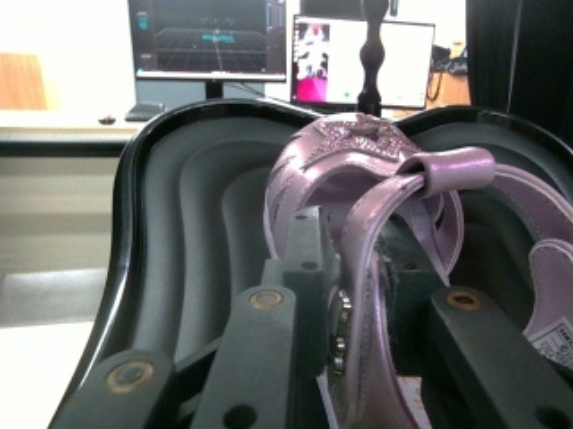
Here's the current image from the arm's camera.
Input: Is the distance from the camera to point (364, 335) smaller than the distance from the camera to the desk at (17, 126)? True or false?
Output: True
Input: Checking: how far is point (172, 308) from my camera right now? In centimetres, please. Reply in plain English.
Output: The distance from the camera to point (172, 308) is 15.8 centimeters.
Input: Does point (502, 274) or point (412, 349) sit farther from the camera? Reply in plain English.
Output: Seen from the camera, of point (502, 274) and point (412, 349) the further one is point (502, 274).
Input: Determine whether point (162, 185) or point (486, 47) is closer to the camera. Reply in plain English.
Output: Of point (486, 47) and point (162, 185), the one nearer the lens is point (162, 185).
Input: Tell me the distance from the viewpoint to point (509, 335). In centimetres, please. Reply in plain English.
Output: The image puts point (509, 335) at a depth of 6.0 centimeters.
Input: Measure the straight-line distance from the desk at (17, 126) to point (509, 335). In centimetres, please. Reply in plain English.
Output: Measured point to point, the desk at (17, 126) and point (509, 335) are 128.5 centimeters apart.
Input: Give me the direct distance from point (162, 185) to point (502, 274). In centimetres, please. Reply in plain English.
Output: Point (162, 185) and point (502, 274) sit about 18.5 centimeters from each other.
